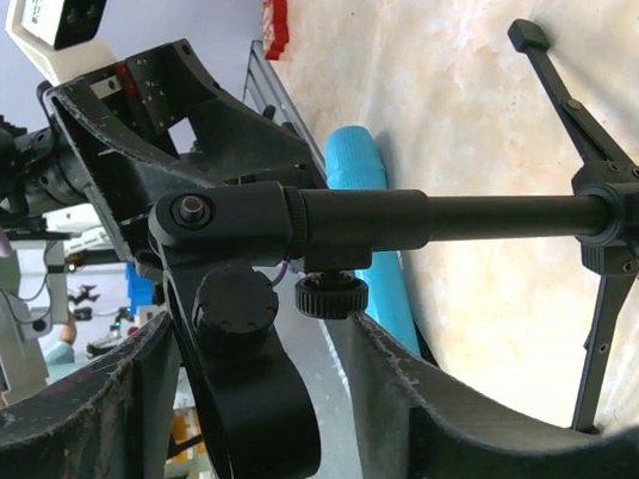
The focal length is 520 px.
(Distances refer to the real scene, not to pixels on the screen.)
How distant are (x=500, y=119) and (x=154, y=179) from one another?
0.633 ft

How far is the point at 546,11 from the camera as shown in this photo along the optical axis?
0.264m

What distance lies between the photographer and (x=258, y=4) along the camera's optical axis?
71.8cm

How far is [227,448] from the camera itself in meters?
0.104

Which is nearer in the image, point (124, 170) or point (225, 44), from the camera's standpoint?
point (124, 170)

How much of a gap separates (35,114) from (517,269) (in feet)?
2.293

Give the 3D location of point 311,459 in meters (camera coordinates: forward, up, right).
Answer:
(0.111, -0.048, -0.002)

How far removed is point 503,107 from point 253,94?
0.524 metres

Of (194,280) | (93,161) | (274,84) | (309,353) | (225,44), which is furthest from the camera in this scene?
(225,44)

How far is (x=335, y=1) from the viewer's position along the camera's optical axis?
0.491m

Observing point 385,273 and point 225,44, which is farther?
point 225,44

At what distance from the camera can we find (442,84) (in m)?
0.343

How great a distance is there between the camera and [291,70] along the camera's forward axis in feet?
1.998

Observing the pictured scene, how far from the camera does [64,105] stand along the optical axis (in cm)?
24.5

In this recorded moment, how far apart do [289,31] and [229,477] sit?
0.590 m

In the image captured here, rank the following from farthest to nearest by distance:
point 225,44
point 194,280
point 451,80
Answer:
point 225,44 > point 451,80 > point 194,280

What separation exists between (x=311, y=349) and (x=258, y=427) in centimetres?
46.0

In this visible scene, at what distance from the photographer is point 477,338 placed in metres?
0.318

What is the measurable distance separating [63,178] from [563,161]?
286 millimetres

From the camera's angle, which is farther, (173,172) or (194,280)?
(173,172)

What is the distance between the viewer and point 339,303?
5.68 inches

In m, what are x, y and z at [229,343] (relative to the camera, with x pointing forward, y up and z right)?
(0.113, -0.023, -0.020)

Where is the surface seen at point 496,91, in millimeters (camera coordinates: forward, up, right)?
(297, 83, 98)
